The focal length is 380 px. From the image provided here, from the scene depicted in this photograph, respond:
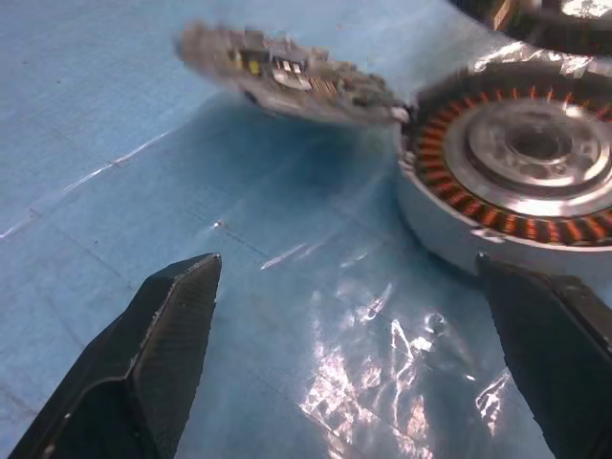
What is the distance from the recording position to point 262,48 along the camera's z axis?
147 mm

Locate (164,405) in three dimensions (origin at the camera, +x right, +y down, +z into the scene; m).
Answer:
(-0.026, 0.032, 0.068)

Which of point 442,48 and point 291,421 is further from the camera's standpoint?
point 442,48

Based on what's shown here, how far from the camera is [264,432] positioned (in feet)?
0.358

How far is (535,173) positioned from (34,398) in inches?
6.88

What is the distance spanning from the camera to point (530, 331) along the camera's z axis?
7.8 cm

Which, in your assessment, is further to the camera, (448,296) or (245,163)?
(245,163)

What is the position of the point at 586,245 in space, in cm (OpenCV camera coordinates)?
(8.1, 0.4, 10.9)

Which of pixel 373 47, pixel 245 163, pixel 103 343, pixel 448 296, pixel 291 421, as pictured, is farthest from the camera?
pixel 373 47

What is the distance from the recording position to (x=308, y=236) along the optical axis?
146mm

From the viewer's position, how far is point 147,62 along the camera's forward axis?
0.712 ft

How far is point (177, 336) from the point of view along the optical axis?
0.242 ft

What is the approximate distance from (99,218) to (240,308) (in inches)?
2.89

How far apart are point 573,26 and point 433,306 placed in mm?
93

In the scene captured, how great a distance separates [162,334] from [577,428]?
7.6 cm

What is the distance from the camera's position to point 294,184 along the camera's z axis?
0.532ft

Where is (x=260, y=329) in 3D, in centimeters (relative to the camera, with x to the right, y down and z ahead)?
(-1.6, 3.2, 12.6)

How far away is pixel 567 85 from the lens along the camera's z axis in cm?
14.1

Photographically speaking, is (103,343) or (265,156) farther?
(265,156)

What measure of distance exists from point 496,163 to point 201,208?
0.113 m

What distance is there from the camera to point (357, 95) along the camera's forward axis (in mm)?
141

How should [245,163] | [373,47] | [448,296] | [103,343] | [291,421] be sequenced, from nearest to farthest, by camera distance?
[103,343]
[291,421]
[448,296]
[245,163]
[373,47]

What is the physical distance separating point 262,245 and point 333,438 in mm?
70
